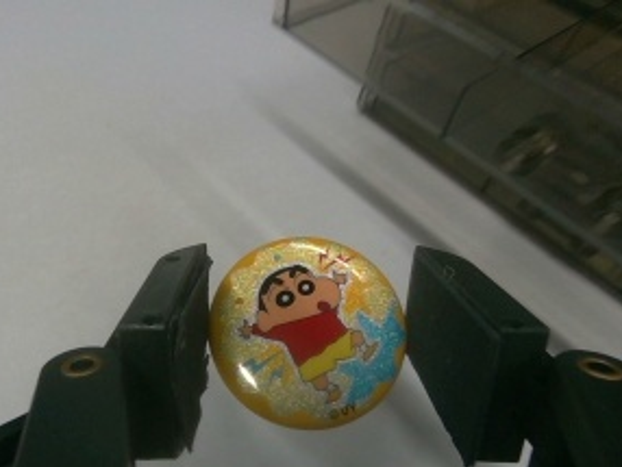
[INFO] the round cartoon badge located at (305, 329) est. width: 1.4 in
